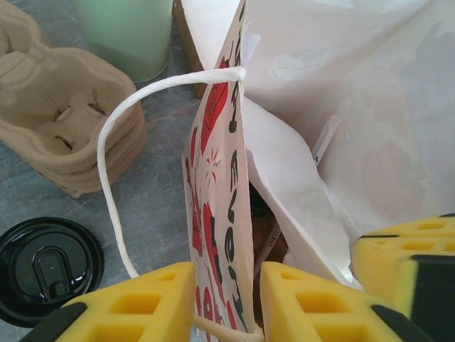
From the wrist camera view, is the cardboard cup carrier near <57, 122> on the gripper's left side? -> Yes.
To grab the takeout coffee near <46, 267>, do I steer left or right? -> left
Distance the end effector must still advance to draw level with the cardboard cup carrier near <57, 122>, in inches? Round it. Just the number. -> 7
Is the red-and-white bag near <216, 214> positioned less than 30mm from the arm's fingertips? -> No.
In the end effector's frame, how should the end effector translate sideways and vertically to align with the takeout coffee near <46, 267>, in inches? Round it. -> 6 to the left; 4 down
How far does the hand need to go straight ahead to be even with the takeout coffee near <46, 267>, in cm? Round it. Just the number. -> 12
